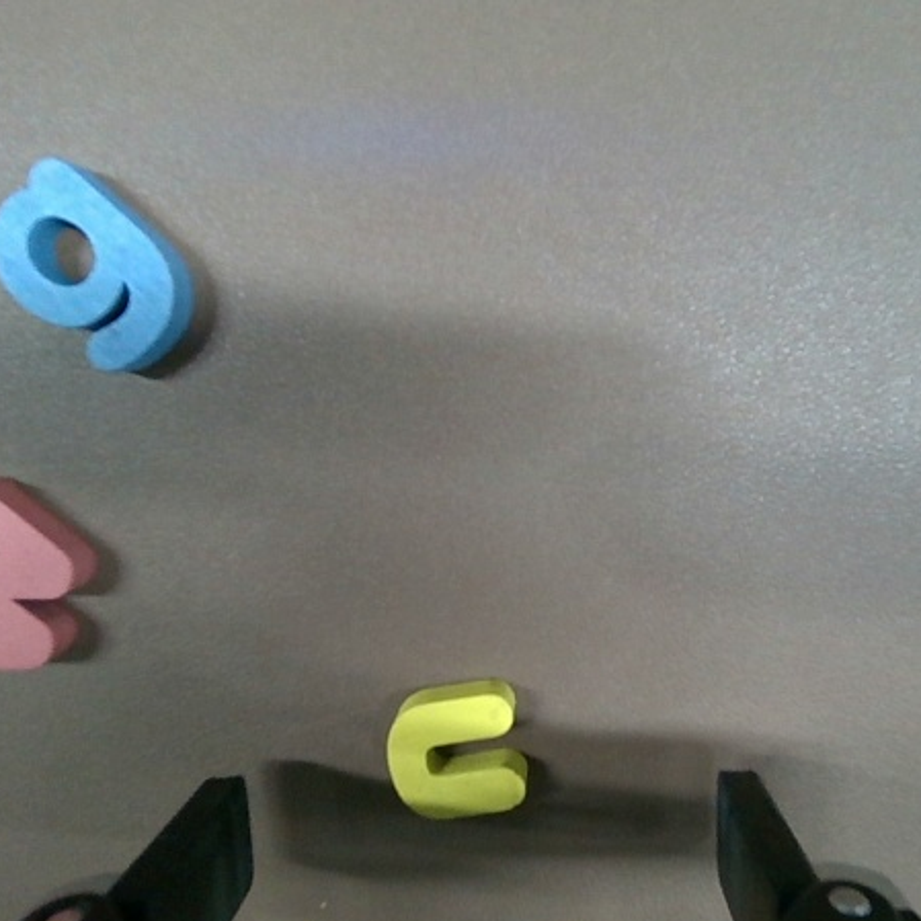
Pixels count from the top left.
> Moving the yellow u-shaped letter near [439, 784] toward the pink zigzag letter near [7, 585]: is that a move to the left or to the right in this view?
left
> In the image, going from the yellow u-shaped letter near [439, 784] to the pink zigzag letter near [7, 585], is the direction up or down?
up
